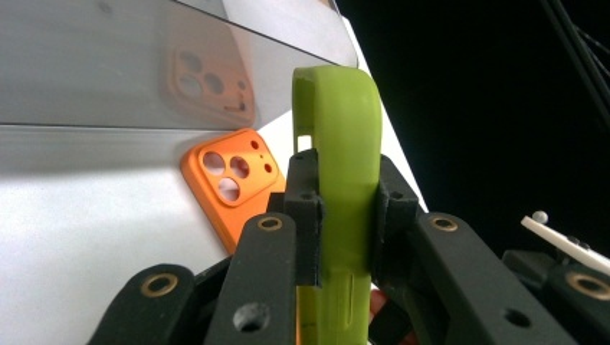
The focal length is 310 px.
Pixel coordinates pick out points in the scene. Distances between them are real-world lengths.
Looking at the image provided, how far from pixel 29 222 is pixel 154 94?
7.6 centimetres

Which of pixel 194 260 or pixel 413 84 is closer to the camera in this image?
pixel 194 260

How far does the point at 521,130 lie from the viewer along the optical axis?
0.905 m

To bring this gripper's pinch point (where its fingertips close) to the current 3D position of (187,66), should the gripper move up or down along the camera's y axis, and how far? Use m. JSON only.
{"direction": "up", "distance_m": 0.049}

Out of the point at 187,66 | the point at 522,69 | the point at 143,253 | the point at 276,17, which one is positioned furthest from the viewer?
the point at 522,69

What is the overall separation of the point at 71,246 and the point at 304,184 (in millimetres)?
120

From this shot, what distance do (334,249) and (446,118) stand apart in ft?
3.510

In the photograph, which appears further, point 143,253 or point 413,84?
point 413,84

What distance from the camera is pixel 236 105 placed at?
19.6 centimetres

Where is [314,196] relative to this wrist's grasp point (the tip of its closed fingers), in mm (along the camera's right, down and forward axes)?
(-7, 4, -31)

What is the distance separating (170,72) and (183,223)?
89 mm

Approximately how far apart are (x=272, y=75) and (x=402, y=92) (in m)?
1.045

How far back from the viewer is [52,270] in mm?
131

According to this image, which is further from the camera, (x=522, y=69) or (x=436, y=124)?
(x=436, y=124)

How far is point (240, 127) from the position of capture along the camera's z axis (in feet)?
0.786

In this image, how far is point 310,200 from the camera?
0.256 ft

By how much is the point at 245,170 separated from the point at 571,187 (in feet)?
3.269

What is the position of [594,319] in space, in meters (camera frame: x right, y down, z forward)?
(0.047, 0.024, 0.051)

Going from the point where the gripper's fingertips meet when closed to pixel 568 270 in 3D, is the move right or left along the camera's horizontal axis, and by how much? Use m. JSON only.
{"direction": "right", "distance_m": 0.043}

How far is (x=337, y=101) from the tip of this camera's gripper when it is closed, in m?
0.037

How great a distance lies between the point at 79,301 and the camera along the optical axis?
135 mm

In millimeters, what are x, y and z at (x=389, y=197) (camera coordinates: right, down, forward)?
(21, 6, 77)

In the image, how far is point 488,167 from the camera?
964 mm

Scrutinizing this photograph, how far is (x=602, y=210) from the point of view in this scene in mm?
815

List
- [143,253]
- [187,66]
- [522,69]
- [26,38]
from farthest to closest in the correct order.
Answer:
[522,69] → [143,253] → [187,66] → [26,38]

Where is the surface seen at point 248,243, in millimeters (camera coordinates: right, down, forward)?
(-12, 15, 66)

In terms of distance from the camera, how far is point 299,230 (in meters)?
0.079
